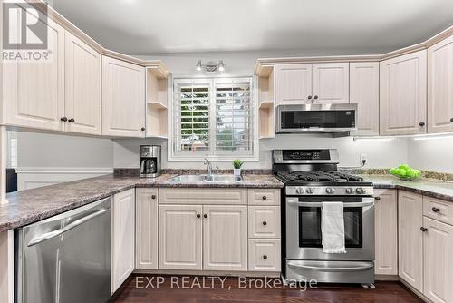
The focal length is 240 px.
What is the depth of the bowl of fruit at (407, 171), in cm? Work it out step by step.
Endpoints: (392, 167), (419, 178)
Real size ≈ 29.8 cm
Size in the image = sqrt((419 - 392)^2 + (178 - 167)^2) = 29 px
Depth = focal length * real size / size in the image = 240 * 29.8 / 29 = 246.6 cm
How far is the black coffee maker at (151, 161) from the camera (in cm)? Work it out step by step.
Endpoints: (150, 144), (150, 177)
Real size ≈ 38.8 cm
Size in the image = 177 - 144 = 33 px
Depth = focal length * real size / size in the image = 240 * 38.8 / 33 = 282.2 cm
